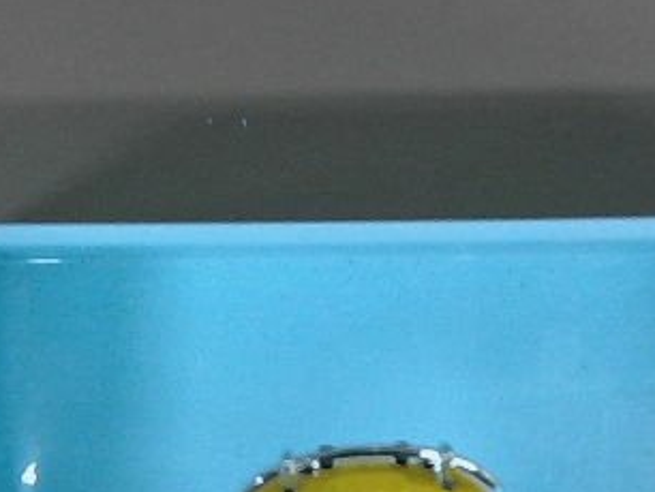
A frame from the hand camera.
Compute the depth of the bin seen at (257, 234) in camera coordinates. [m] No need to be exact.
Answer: Close to 0.20 meters.
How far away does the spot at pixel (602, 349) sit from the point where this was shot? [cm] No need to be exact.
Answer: It's about 30 centimeters away.
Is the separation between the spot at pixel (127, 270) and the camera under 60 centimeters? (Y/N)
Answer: Y
